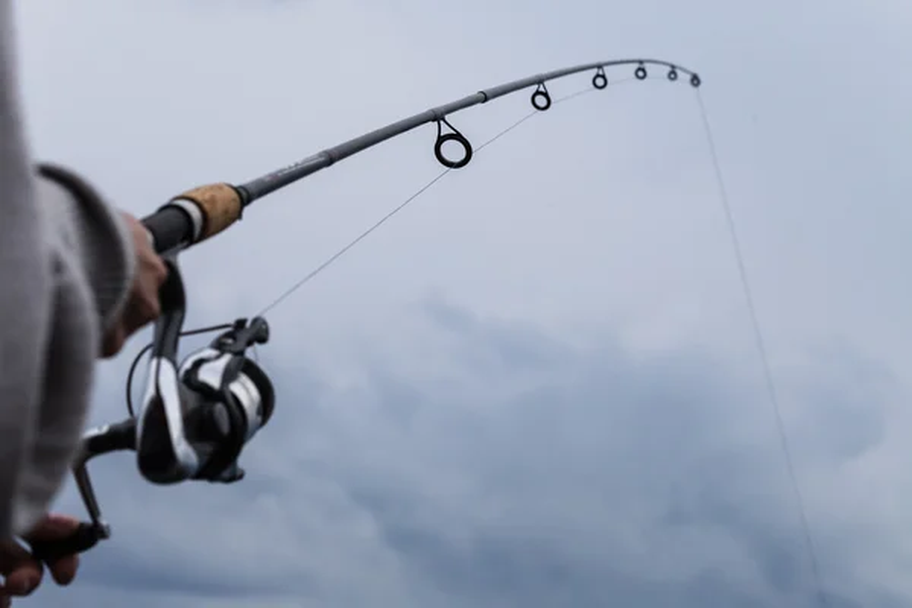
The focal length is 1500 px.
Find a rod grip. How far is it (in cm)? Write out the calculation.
Pixel: (195, 216)
Endpoints: (151, 234), (240, 195)
Size in the image = √((240 - 151)² + (234 - 195)²) = 97 px
Actual size ≈ 10.0 cm
Depth = focal length × actual size / size in the image = 1500 × 10.0 / 97 = 154.6 cm
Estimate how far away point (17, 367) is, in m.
0.900
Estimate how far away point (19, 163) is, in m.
0.896
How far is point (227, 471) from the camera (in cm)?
145.9
